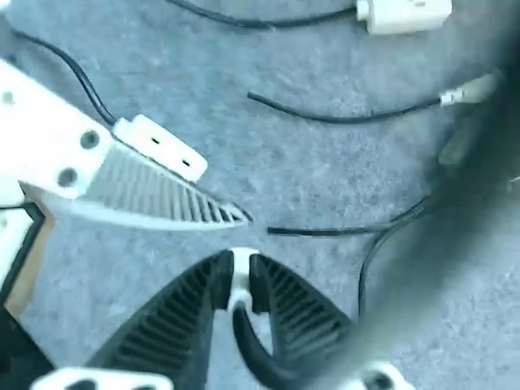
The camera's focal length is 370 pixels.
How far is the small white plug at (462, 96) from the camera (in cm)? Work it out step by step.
Physical span ~ 4.5 cm
Opposite edges: (441, 105), (501, 81)
Span in pixels = sqrt((501 - 441)**2 + (105 - 81)**2) = 65 px
Depth = focal length * physical span / span in pixels = 370 * 4.5 / 65 = 25.6 cm
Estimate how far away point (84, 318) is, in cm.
22.4
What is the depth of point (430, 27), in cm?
24.1
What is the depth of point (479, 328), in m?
0.248
